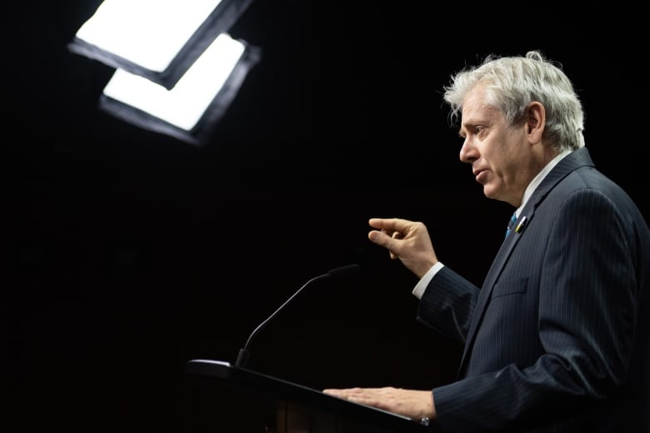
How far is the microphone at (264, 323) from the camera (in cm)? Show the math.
Opposite edges: (234, 364), (354, 263)
Physical size parallel to the image plane ≈ 25.3 cm
Size in the image = √((354 − 234)² + (364 − 263)²) = 157 px
Focal length ≈ 1870 px
Depth = focal length × physical size ÷ size in the image = 1870 × 25.3 ÷ 157 = 301.3 cm
